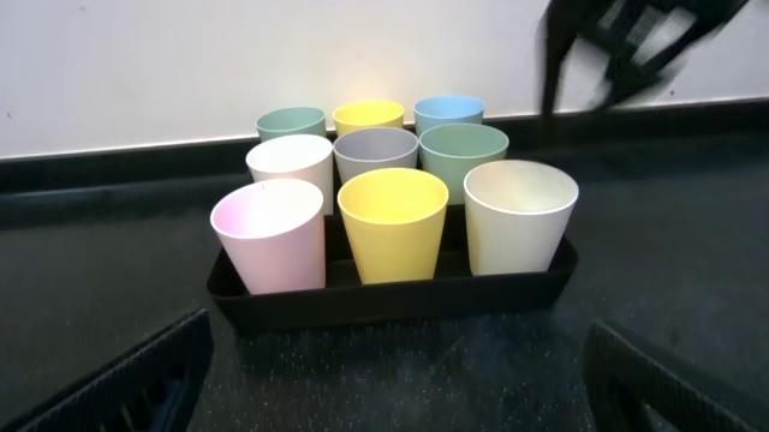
Input: Would a person facing the camera see the pink cup at (268, 215) to the left of the white cup at (522, 193)?
Output: no
Input: Of two statements, 'the pink cup at (268, 215) is left of the centre' and 'the pink cup at (268, 215) is right of the centre', which is false, the first or the second?
Output: the second
Input: An arrow in the image starts at the yellow cup at (393, 198) and ends at the white cup at (522, 193). Ignoring vertical movement, which way does it point, left or right?
Output: right
